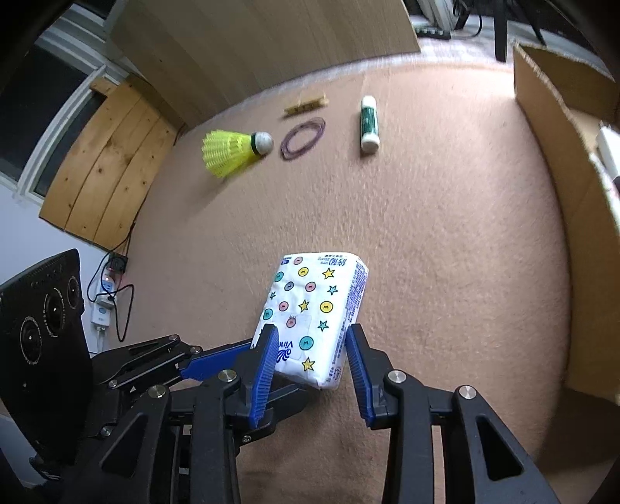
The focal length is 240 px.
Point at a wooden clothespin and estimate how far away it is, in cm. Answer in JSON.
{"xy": [305, 104], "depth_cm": 24.1}
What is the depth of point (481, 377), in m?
0.098
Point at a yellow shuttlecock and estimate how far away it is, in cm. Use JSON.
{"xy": [232, 149], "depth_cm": 24.0}
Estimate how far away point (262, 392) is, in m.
0.079
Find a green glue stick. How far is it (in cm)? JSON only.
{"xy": [368, 124], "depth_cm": 17.4}
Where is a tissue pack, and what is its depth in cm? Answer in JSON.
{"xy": [314, 310], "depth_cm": 12.1}
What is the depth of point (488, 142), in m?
0.129
